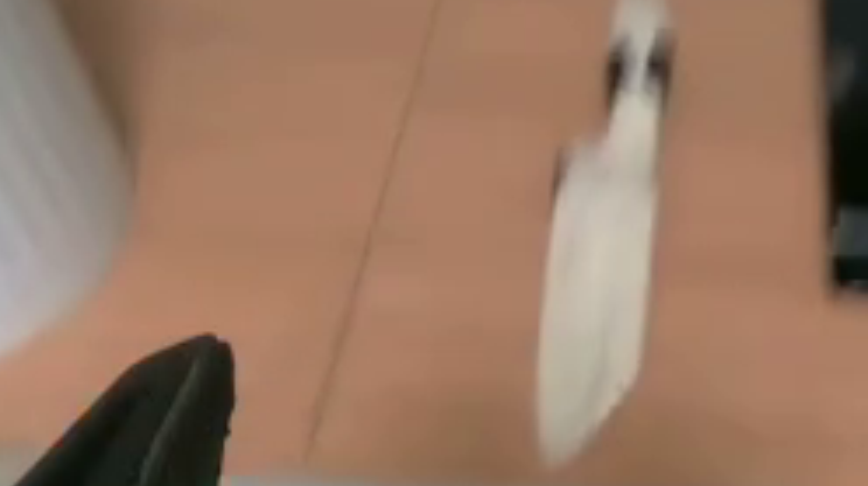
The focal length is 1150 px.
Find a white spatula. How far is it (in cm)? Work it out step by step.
Pixel: (607, 176)
Edge pixels: (555, 217), (653, 227)
Apparent span = √((653 − 555)² + (227 − 217)²) = 99 px
Physical span ≈ 4.0 cm
Distance from the camera = focal length × physical span / apparent span = 1150 × 4.0 / 99 = 46.5 cm
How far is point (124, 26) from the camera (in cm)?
54.7
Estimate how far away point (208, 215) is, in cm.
48.4
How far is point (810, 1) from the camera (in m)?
0.551
